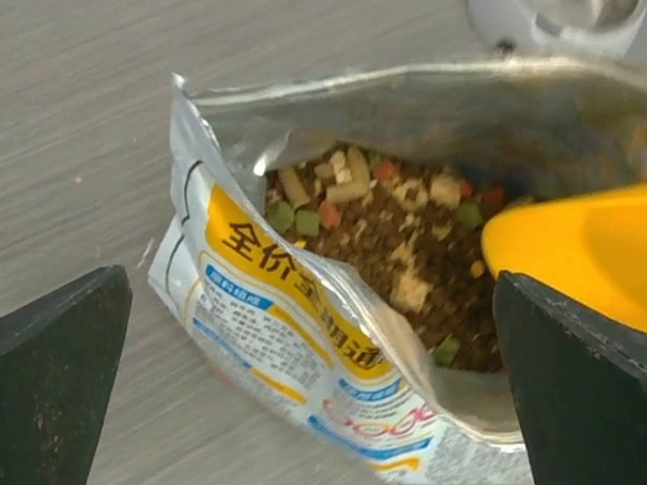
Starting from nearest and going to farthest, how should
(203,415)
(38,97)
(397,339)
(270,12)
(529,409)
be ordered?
(529,409) < (397,339) < (203,415) < (38,97) < (270,12)

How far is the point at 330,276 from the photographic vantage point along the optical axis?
0.204m

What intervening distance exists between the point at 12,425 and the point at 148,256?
0.402 meters

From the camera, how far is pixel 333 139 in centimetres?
34.4

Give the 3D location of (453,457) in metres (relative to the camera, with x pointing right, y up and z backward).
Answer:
(0.071, -0.117, -0.353)

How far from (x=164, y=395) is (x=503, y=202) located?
0.272 m

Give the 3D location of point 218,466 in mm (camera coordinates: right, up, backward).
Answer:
(-74, -157, -453)

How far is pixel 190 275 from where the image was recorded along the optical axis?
0.991ft

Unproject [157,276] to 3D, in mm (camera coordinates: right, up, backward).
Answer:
(-87, -18, -331)

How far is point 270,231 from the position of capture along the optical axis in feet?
0.709

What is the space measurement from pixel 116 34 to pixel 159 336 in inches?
10.24

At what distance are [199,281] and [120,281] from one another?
0.160m

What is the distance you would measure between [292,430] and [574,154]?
0.284m

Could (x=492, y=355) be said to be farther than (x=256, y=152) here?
Yes

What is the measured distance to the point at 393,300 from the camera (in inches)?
13.99

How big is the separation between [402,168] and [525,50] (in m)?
0.249

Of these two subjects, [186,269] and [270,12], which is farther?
[270,12]

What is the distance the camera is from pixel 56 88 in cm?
50.9

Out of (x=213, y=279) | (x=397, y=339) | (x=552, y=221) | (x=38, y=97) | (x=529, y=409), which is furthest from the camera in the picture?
(x=38, y=97)

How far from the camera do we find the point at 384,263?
1.199 ft

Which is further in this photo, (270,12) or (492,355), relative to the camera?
(270,12)

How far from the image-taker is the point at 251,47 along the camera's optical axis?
0.541 m

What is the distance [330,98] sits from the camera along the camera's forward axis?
22.7cm
